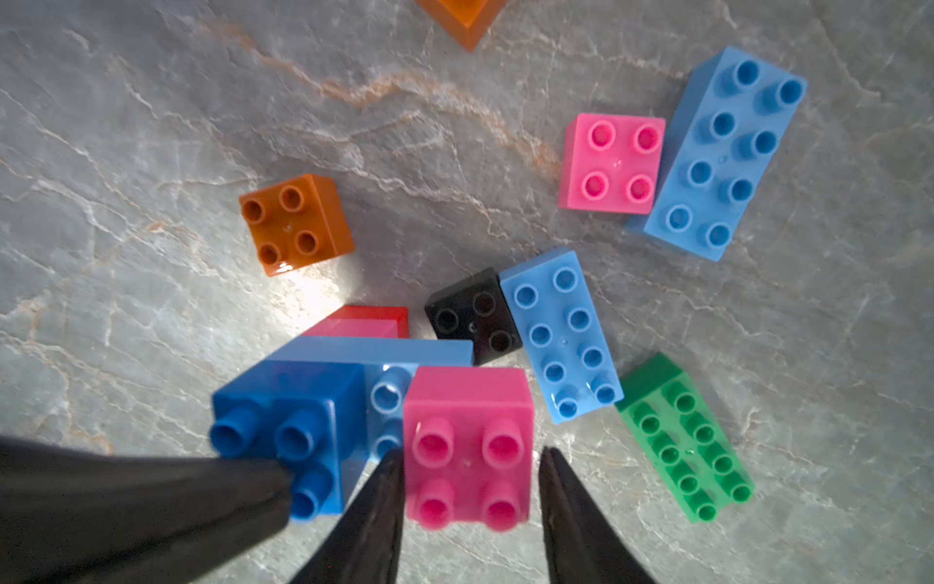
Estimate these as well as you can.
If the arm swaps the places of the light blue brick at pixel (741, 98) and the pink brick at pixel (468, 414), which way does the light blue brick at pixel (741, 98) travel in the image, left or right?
left

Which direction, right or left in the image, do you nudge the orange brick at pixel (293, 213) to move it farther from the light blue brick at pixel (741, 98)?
left

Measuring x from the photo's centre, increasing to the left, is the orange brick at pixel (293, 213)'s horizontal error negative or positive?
positive

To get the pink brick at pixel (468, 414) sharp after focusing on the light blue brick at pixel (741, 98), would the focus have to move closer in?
yes

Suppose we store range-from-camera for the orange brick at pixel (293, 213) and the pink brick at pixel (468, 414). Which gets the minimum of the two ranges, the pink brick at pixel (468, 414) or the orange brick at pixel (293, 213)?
the pink brick

